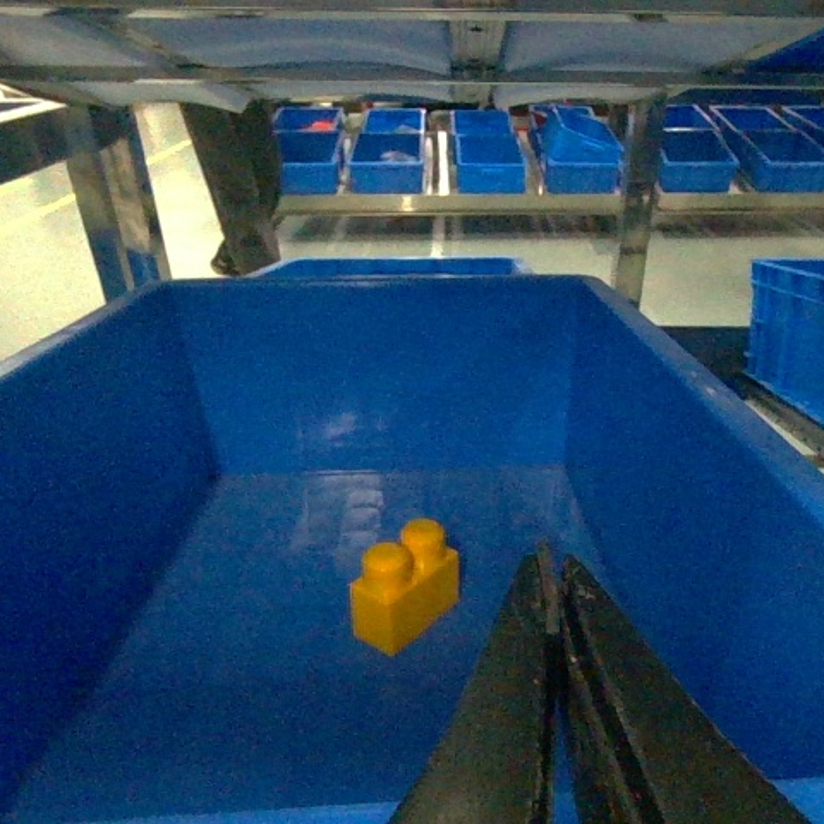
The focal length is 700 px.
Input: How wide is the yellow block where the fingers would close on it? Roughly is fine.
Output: approximately 70 millimetres
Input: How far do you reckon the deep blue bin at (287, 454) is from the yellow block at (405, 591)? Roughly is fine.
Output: approximately 246 millimetres
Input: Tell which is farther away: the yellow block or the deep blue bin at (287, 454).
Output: the deep blue bin
